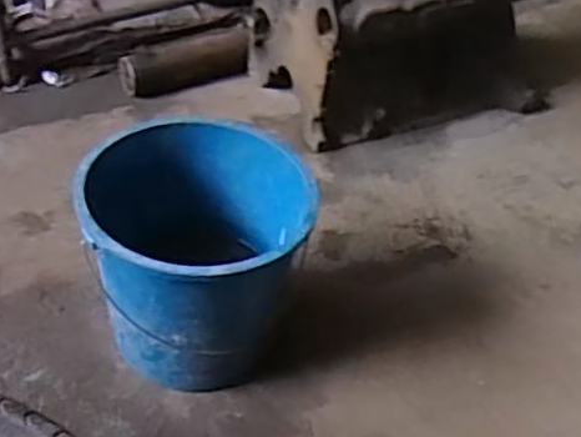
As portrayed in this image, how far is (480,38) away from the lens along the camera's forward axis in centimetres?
153.7

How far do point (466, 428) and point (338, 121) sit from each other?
62.0 centimetres

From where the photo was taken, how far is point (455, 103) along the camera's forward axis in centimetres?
156.9

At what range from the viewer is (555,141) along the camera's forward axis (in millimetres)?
1572

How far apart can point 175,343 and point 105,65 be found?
0.861 meters

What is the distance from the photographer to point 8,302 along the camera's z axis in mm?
1122

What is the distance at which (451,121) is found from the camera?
5.177ft

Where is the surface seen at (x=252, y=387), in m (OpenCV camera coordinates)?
(-0.052, 0.227, 1.062)

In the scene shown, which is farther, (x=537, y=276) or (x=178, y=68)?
(x=178, y=68)

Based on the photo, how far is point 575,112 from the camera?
65.84 inches

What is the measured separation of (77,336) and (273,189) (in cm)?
34.4

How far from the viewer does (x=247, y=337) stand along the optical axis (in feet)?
3.286

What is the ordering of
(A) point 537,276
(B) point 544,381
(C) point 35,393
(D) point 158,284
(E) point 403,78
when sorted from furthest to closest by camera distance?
1. (E) point 403,78
2. (A) point 537,276
3. (B) point 544,381
4. (C) point 35,393
5. (D) point 158,284

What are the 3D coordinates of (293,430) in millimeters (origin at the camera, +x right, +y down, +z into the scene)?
(3, 269, 1009)

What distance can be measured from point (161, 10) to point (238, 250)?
799mm

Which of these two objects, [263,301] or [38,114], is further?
[38,114]

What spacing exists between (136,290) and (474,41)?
92.1cm

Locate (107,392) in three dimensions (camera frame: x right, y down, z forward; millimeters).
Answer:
(-239, 228, 1012)

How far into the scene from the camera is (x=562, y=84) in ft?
5.576

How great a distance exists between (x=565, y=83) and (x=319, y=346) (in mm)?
904

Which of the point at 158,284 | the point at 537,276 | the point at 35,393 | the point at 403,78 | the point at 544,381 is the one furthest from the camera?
the point at 403,78

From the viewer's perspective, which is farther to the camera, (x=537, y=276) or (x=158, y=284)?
(x=537, y=276)

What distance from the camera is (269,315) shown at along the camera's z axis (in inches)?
39.94
